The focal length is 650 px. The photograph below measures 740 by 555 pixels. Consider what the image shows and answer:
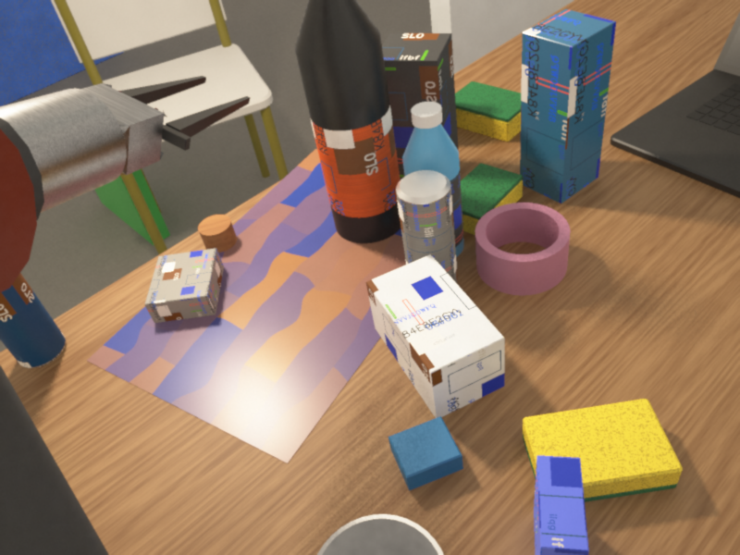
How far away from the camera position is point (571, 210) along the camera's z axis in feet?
2.54

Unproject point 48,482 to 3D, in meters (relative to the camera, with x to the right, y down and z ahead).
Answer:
(-0.139, 0.089, 0.281)

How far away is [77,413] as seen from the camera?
25.74 inches

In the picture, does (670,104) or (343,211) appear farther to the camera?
(670,104)

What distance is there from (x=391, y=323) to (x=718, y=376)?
29.5 centimetres

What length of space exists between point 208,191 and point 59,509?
1989 millimetres

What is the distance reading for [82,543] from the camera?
0.994 feet

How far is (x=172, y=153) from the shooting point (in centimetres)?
242.1

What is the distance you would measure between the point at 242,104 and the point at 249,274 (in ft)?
0.82

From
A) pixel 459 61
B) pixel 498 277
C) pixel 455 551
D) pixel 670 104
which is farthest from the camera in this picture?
pixel 459 61

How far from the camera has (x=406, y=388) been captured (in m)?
0.62

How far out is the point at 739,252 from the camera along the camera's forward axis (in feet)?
2.25

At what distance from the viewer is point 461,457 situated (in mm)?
535

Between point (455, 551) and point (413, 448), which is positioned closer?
point (455, 551)

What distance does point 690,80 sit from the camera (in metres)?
0.95

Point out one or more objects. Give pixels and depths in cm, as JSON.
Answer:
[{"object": "block", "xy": [425, 453], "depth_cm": 53.9}, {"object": "cylinder", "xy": [217, 232], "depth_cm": 79.4}, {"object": "box", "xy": [437, 335], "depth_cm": 57.0}]

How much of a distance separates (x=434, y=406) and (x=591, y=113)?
0.39 meters

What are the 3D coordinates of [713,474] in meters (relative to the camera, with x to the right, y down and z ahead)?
(0.272, 0.156, 0.515)
